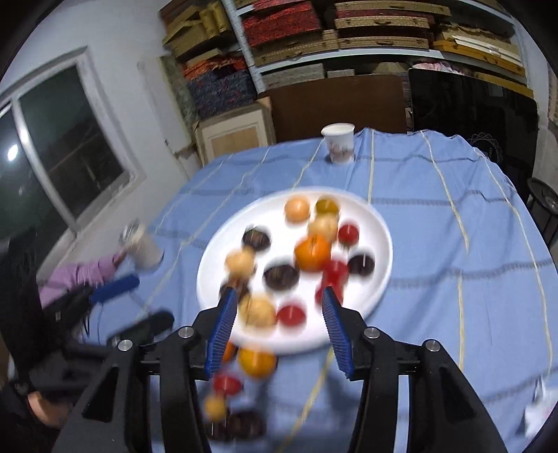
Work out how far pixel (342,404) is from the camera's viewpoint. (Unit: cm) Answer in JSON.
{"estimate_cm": 15.0}
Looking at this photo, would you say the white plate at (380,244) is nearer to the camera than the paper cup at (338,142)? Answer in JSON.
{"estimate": true}
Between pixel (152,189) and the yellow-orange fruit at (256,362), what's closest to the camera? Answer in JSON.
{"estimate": "yellow-orange fruit at (256,362)"}
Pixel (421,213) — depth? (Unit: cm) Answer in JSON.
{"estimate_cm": 29.0}
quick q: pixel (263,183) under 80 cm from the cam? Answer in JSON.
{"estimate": true}
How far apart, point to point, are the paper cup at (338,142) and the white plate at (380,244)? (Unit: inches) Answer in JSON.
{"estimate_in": 10.8}
